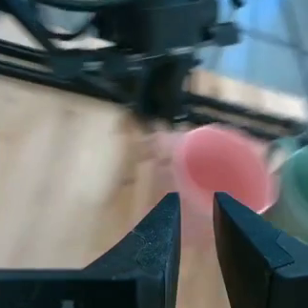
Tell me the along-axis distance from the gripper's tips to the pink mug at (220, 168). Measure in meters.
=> The pink mug at (220, 168) is 0.165 m ahead.
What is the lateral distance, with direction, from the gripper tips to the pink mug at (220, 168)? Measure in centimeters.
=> Should be 3.3 cm right.
